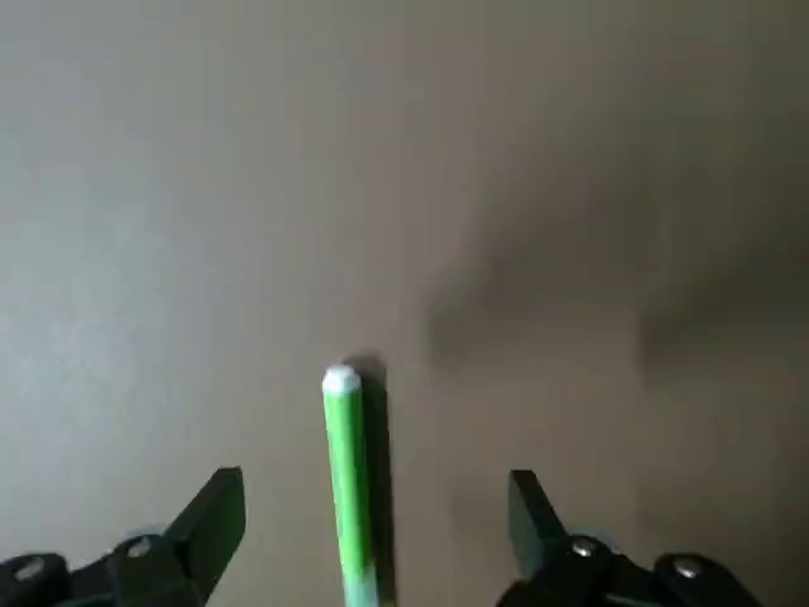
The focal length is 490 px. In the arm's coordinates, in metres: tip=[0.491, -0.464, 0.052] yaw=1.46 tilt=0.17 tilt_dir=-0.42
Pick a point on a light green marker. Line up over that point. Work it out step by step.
Light green marker: at (343, 476)
Going straight down, the gripper lands at: (391, 406)
Offset right in the image ≈ -0.019 m
Offset up in the image ≈ -0.027 m
Image right, in the arm's axes = (cos(yaw), sin(yaw)) = (cos(1.46), sin(1.46)) = (0.111, 0.994)
Image up, in the arm's axes = (-sin(yaw), cos(yaw)) = (-0.994, 0.111)
Move = offset right × image right + offset up × image up = -0.019 × (0.111, 0.994) + (-0.027) × (-0.994, 0.111) = (0.025, -0.022) m
Target = tip + move = (0.491, -0.464) + (0.025, -0.022) = (0.516, -0.486) m
Length of the move = √(0.025² + (-0.022)²) = 0.033 m
Lined up to begin with (within 0.02 m)? 0.033 ≥ 0.02, so no
